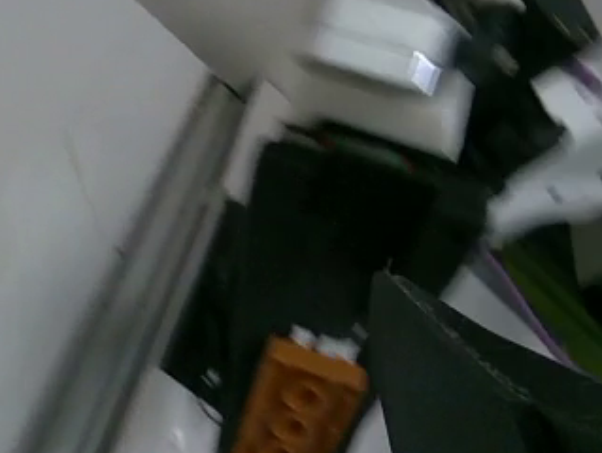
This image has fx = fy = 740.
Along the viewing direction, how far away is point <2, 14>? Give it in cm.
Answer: 59.8 centimetres
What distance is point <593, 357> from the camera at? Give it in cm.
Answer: 350.0 centimetres
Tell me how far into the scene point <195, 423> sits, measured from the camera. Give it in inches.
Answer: 22.0 inches
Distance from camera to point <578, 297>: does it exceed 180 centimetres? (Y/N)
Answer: Y
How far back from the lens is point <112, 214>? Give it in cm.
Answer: 59.4 centimetres
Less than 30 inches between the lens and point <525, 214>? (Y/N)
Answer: Y
